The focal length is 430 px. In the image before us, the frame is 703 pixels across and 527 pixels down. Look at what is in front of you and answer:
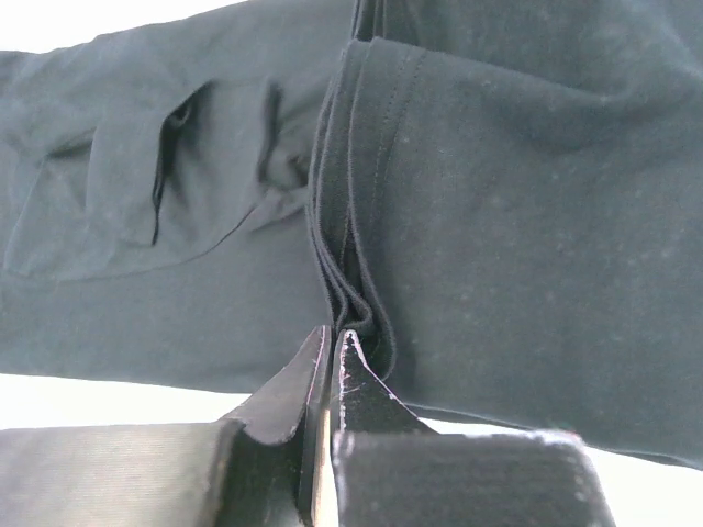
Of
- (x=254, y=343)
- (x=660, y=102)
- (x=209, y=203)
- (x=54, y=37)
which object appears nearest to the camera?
(x=660, y=102)

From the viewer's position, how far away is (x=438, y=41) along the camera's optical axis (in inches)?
7.24

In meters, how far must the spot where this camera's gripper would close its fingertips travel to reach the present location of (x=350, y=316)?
0.011

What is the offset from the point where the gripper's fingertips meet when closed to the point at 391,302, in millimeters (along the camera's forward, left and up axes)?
(13, -21, 11)

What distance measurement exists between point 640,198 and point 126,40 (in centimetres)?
31.9

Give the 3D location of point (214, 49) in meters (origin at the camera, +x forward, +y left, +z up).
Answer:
(0.265, 0.090, 0.136)

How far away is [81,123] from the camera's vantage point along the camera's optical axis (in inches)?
11.04

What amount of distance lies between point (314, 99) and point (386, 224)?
0.110 meters

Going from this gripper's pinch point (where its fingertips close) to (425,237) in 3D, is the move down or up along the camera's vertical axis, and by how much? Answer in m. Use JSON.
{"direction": "up", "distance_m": 0.036}

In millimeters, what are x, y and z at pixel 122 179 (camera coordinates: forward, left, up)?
(255, 142, 53)

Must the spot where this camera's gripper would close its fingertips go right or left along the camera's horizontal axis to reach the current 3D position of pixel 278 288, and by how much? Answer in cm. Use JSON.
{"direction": "left", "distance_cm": 3.3}

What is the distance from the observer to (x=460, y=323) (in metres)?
0.160

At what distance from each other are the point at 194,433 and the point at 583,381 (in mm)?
154

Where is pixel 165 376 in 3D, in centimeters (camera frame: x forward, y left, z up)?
(24.1, 10.9, -6.2)

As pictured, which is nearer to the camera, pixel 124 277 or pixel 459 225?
pixel 459 225

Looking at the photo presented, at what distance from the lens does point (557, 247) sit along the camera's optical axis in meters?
0.163

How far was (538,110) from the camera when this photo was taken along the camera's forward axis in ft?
0.518

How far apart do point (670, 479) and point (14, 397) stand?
15.35 inches

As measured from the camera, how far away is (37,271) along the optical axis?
0.281 m

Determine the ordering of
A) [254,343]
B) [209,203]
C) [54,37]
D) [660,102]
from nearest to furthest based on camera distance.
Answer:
[660,102] → [254,343] → [209,203] → [54,37]

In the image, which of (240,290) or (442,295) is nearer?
(442,295)

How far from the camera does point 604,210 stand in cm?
16.2

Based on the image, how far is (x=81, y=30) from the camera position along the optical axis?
30.8cm

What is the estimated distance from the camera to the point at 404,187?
15.9cm

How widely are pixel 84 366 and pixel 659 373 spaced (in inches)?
11.71

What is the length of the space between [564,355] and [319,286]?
0.114 metres

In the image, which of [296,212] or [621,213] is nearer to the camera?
[621,213]
